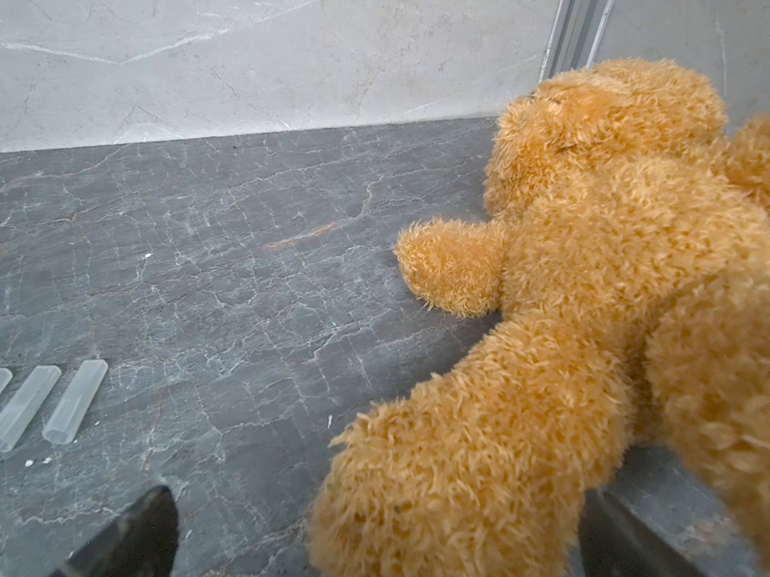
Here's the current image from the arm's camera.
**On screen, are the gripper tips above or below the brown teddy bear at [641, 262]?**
below

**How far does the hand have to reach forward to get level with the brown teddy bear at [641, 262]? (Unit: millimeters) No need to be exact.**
approximately 85 mm

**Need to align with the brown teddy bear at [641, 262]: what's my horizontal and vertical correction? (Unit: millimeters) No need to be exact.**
102 mm right, 19 mm up

